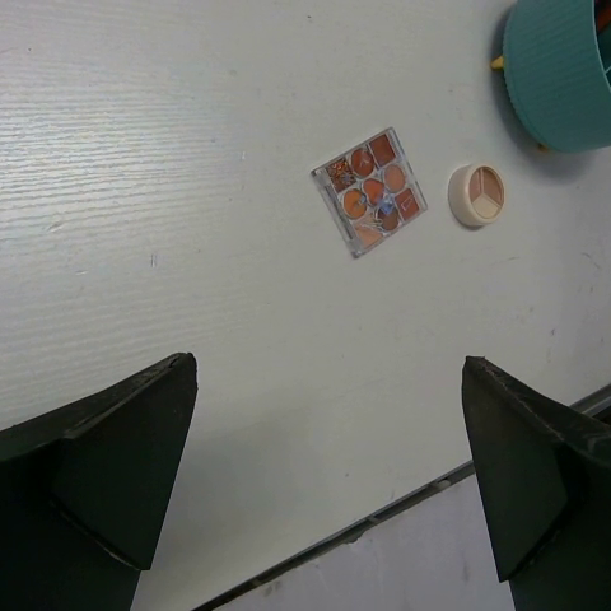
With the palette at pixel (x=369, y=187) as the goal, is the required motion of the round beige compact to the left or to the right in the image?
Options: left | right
left
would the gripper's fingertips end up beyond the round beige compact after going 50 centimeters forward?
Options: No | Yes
Yes
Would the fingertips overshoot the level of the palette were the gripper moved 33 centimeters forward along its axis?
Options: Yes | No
Yes
